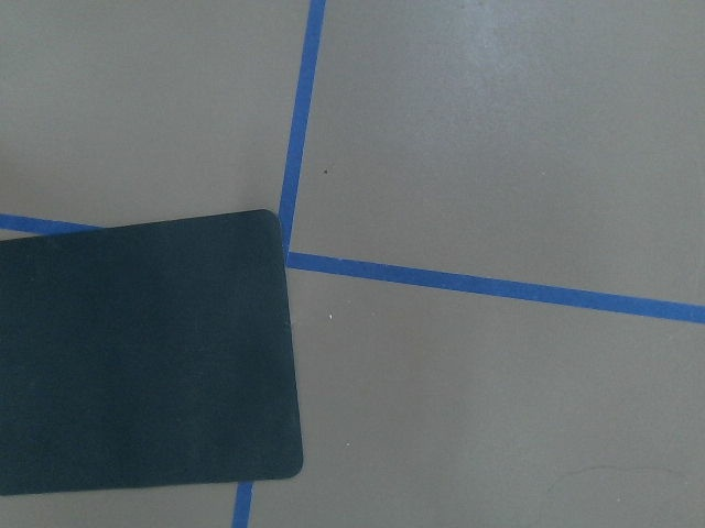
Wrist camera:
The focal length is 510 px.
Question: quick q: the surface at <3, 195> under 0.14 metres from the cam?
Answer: no

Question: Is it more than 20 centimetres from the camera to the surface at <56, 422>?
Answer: yes

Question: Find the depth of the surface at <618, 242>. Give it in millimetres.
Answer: 297

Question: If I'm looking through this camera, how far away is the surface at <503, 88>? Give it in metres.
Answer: 0.306

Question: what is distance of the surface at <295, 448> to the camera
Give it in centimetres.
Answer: 30.7

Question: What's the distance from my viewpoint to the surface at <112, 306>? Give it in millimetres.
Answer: 321

